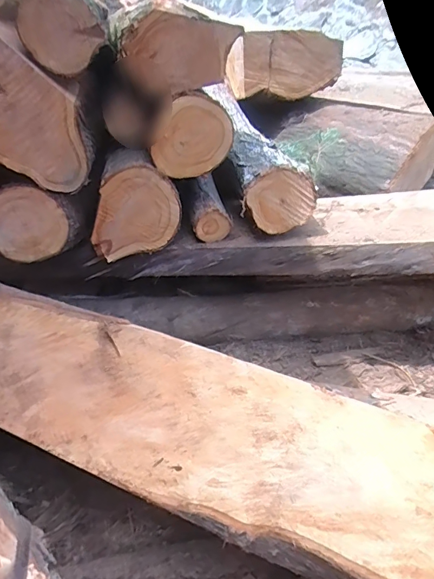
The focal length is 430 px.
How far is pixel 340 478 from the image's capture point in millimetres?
662

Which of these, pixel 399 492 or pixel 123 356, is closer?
pixel 399 492

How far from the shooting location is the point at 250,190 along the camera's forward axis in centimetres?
107.8

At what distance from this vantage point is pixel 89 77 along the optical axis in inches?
48.40

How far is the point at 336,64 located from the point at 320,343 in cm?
101.1

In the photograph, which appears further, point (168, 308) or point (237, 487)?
point (168, 308)

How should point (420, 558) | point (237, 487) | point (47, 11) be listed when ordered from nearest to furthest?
point (420, 558)
point (237, 487)
point (47, 11)

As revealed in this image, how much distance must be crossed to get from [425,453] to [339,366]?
0.68m

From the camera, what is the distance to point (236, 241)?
119.1cm

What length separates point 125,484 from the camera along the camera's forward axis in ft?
2.39

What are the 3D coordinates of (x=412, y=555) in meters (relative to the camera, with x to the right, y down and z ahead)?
(0.276, 0.375, 0.604)

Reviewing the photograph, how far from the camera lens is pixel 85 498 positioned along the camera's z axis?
1037mm

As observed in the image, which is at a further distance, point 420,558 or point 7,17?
point 7,17

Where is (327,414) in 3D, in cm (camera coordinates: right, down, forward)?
(18.3, 20.8, 71.1)

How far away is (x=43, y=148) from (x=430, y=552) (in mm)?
1125

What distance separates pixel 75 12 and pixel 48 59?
12.6cm

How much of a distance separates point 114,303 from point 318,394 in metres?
0.90

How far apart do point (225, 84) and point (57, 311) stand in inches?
53.69

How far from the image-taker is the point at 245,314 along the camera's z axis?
1422 mm

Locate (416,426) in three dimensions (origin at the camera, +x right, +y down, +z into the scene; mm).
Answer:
(316, 216, 677)

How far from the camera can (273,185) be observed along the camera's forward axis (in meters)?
1.07

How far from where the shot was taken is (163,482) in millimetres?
721

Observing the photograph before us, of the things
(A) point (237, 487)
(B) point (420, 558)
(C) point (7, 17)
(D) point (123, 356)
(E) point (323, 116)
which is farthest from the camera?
(E) point (323, 116)
